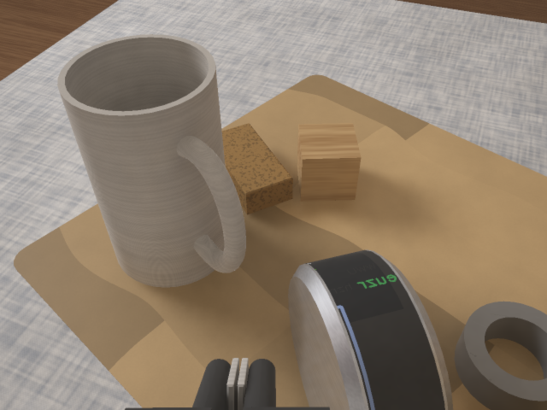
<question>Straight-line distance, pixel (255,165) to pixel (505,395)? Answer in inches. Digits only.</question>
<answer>7.3</answer>
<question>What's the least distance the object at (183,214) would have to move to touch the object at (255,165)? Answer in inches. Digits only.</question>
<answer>0.5</answer>
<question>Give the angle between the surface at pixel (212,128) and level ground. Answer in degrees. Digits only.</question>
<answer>90</answer>
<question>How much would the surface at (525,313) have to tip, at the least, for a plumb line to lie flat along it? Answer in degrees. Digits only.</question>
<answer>90</answer>
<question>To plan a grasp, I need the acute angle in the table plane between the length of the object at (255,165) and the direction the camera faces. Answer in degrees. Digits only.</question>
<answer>26</answer>
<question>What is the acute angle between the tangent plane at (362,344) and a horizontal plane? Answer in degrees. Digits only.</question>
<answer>16</answer>
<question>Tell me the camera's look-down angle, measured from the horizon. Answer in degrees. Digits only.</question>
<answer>45</answer>
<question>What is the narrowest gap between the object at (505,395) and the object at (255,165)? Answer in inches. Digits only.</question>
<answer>5.1</answer>
